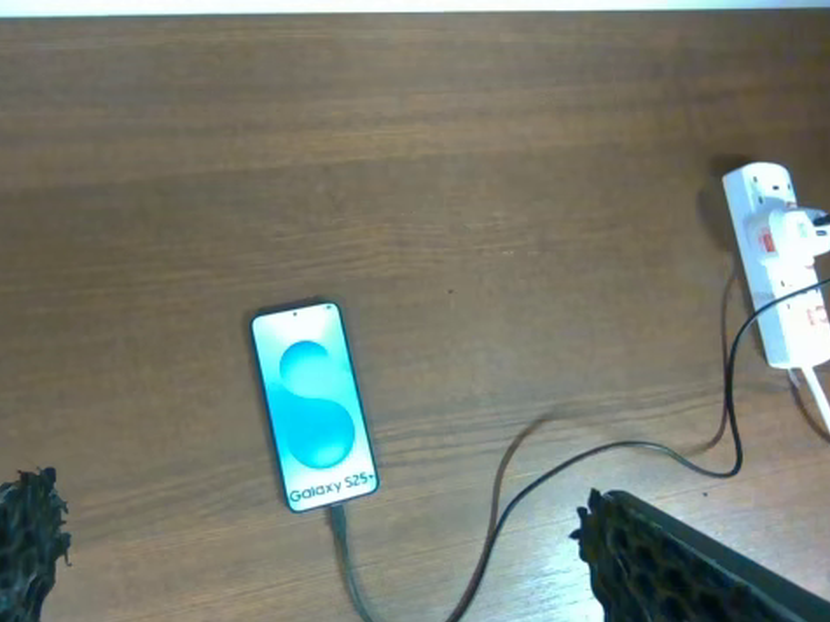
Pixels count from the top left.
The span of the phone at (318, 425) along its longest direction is six inches.
